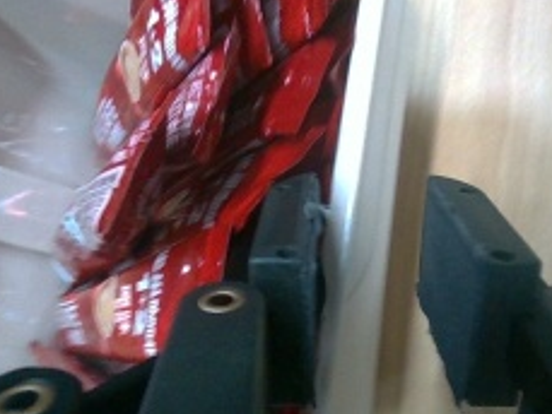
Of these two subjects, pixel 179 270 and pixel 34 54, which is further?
pixel 34 54

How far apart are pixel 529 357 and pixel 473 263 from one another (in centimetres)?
1.4

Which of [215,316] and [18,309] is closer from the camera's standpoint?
[215,316]

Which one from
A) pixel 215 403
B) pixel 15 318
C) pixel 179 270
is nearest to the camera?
pixel 215 403

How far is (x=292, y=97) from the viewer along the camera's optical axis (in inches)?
4.22

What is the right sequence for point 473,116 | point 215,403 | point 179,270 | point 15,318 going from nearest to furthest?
point 215,403 < point 179,270 < point 473,116 < point 15,318

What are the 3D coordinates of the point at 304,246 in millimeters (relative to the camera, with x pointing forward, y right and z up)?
(80, 5, -6)

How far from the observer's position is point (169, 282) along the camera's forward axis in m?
0.101

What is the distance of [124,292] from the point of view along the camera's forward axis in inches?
4.36

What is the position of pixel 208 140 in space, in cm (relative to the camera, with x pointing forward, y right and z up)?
(10.6, -1.3, 1.3)

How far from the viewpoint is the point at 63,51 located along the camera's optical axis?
20.9cm

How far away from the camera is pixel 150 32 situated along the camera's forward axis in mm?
110

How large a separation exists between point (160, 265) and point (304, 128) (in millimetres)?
41

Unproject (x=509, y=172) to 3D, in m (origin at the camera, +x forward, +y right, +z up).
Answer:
(0.142, 0.066, 0.010)

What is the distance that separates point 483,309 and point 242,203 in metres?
0.049

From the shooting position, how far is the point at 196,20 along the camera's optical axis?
10.0 centimetres

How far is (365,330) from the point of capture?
0.095 meters

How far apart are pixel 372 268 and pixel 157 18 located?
0.065 meters

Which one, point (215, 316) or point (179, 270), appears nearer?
point (215, 316)

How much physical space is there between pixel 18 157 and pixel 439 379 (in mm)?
170

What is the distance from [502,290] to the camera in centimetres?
7.1

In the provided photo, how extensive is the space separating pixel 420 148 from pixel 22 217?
14.7 cm

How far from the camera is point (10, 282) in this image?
0.201 metres
